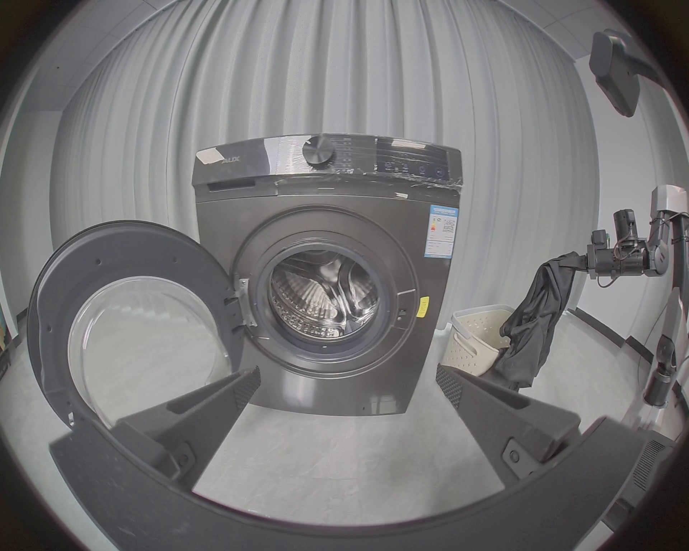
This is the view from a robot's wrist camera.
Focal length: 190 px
What's the distance from my viewpoint to the spot at (426, 356)?
Answer:
Its depth is about 48.2 cm.
Compute the depth of the spot at (379, 442) in camera coordinates.
Answer:
That's 49.8 cm.
What's the distance between the spot at (234, 290) and the spot at (183, 327)?
Answer:
I'd say 16.3 cm.
Distance of the spot at (234, 290) from camera < 32 cm?
Answer:
no
I need to know which of the spot at (396, 179) and the spot at (266, 351) is farther from the camera.
Answer:
The spot at (266, 351) sits farther back.
At what distance from the camera does the spot at (183, 327) appear?
Answer:
Around 28.1 cm.
What's the camera's distance to the spot at (397, 360)?
Answer:
I'd say 48.4 cm.
